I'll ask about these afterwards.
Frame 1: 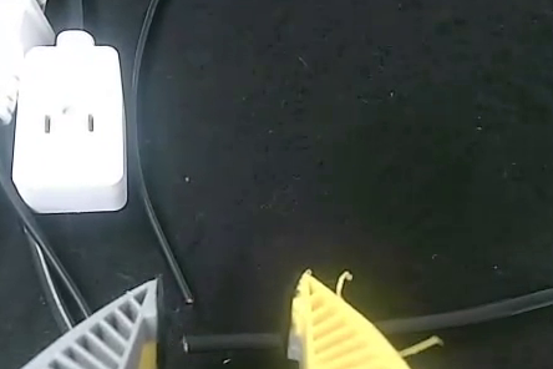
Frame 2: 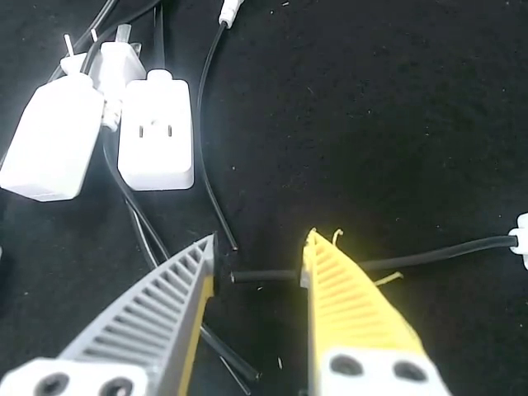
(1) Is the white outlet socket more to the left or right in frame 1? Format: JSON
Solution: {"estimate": "left"}
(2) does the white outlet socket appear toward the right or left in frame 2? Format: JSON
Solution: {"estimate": "left"}
